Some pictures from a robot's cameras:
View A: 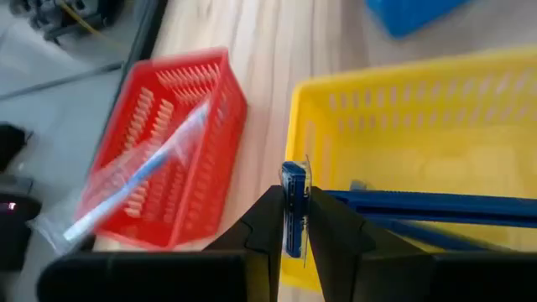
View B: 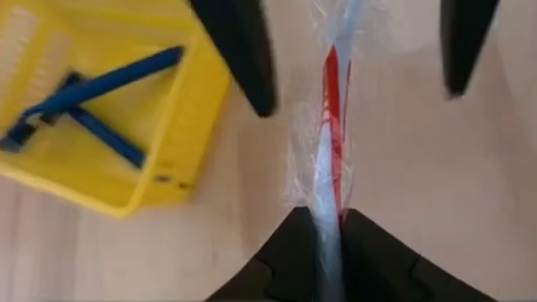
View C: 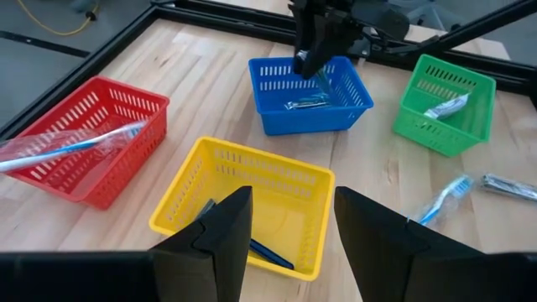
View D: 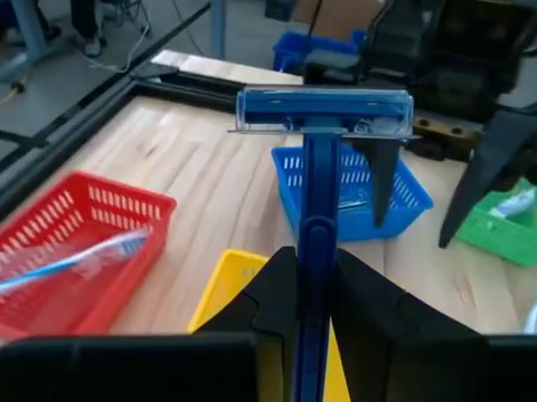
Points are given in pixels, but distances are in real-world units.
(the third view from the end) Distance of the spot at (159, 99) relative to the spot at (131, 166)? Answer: Estimated: 4.3 centimetres.
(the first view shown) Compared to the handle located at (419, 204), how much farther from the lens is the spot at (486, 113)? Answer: By about 4.4 centimetres.
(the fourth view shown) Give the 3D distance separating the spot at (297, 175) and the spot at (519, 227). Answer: Roughly 24.3 centimetres.
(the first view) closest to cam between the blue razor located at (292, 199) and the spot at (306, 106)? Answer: It's the blue razor located at (292, 199).
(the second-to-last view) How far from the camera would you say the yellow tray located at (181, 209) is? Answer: Somewhere near 28.3 centimetres.
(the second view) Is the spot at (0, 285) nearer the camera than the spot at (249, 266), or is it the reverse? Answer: The spot at (249, 266).
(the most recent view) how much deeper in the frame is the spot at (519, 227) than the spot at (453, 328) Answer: About 30.2 centimetres further away.
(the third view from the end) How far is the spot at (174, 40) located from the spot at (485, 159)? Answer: approx 18.4 centimetres
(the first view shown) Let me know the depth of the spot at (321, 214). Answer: 8.2 centimetres, roughly.
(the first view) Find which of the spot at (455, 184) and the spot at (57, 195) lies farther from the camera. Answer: That would be the spot at (57, 195).
